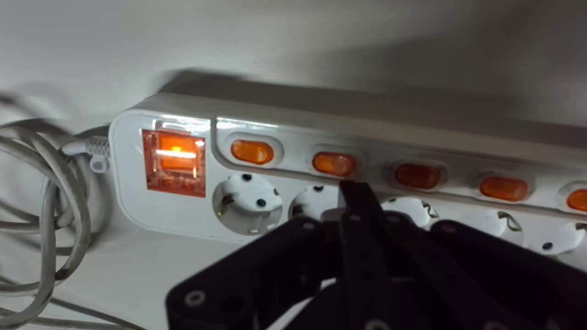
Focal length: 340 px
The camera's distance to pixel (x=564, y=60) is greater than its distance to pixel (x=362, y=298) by 97 mm.
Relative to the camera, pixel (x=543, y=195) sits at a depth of 166 mm.
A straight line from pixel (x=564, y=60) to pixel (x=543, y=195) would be 72 mm long.
